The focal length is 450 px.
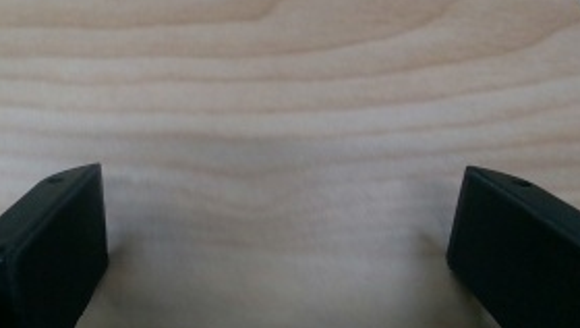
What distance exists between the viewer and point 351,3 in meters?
0.146

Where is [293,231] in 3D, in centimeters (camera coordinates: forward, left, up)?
(10.8, 0.0, -1.6)

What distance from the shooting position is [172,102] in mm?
121

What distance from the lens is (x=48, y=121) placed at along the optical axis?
11.4 centimetres

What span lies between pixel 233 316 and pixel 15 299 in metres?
0.050

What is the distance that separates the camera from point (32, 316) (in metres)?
0.059

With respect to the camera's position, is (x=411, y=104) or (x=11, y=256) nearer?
(x=11, y=256)

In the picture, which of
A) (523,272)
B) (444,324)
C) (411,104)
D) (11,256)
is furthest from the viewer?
(411,104)

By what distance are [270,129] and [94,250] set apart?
2.26 inches

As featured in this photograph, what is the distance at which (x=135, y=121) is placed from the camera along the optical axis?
0.117 m

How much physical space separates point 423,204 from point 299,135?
0.116 ft

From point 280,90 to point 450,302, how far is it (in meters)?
0.068

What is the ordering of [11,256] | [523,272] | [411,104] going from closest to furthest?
[11,256]
[523,272]
[411,104]

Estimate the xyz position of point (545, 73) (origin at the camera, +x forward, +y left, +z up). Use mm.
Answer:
(140, -73, 26)

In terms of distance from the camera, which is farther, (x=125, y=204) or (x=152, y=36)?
(x=152, y=36)

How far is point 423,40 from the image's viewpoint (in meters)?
0.141

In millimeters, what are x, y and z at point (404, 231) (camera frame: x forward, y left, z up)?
(111, -27, -16)

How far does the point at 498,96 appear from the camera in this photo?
134 mm

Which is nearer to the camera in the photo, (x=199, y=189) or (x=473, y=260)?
(x=473, y=260)

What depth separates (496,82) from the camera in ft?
0.448

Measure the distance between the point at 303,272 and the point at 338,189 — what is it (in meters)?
0.023

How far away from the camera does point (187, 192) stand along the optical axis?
10.9cm

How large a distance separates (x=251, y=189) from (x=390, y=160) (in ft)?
0.121
